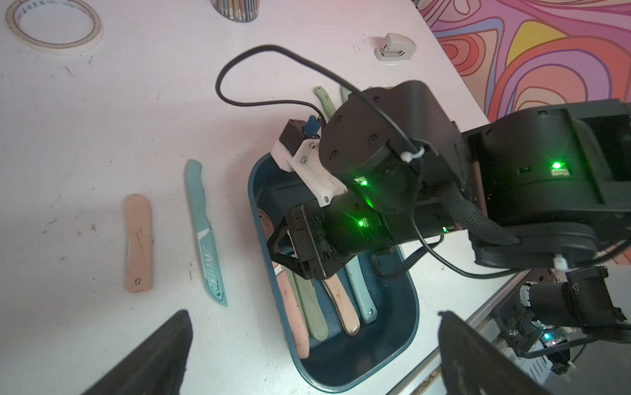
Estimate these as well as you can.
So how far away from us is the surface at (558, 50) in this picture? Roughly 0.532 m.
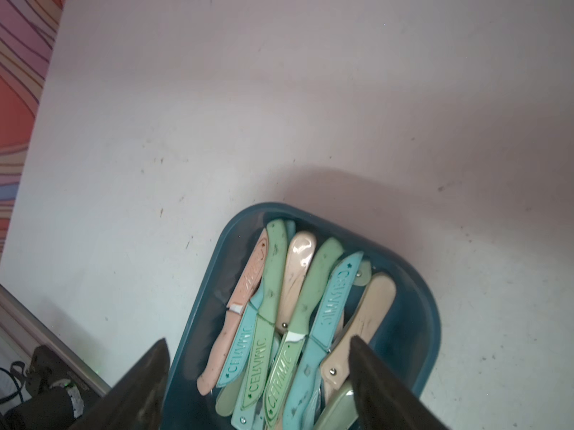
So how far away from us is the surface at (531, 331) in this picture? Roughly 0.202 m.
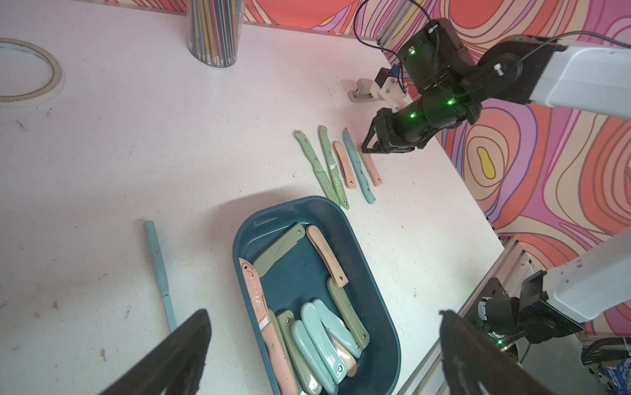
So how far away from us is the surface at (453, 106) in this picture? Roughly 0.319 m.
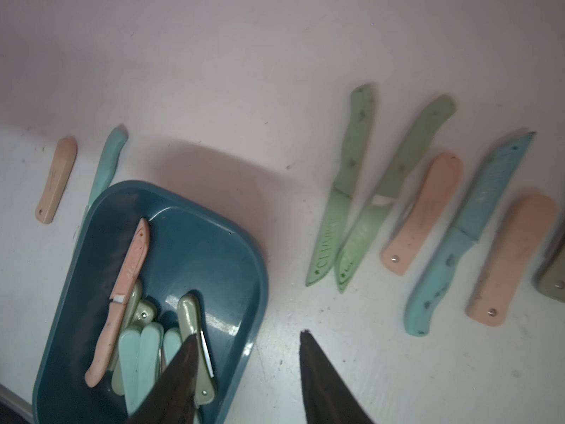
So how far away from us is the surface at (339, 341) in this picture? Roughly 0.227 m.
